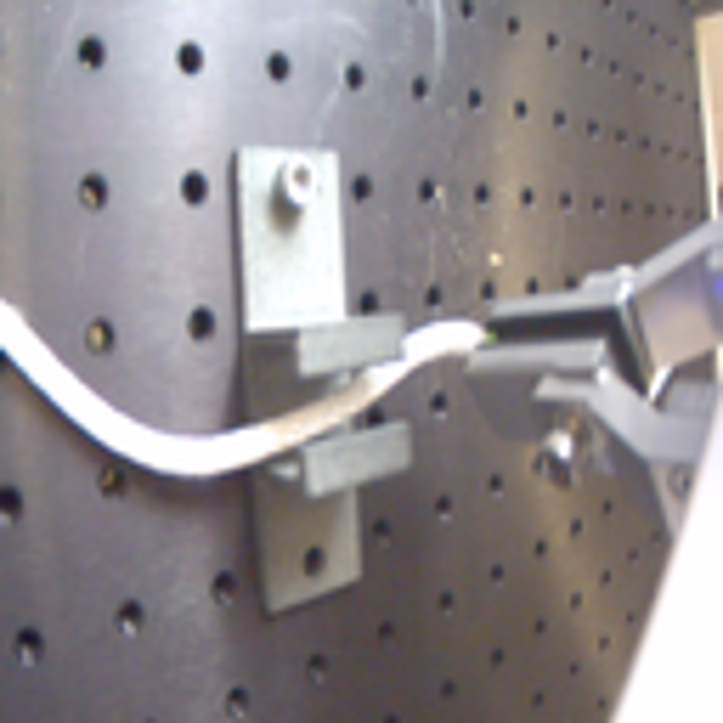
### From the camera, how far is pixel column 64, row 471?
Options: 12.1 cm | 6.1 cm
12.1 cm

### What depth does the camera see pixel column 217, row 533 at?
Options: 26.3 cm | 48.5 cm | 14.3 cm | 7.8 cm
14.3 cm

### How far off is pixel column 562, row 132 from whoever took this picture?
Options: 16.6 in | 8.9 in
8.9 in

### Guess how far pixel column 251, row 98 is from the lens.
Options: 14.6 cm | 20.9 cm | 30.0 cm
14.6 cm

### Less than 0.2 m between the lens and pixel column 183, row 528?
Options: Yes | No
Yes

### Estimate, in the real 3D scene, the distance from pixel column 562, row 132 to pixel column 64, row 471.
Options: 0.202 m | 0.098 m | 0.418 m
0.202 m

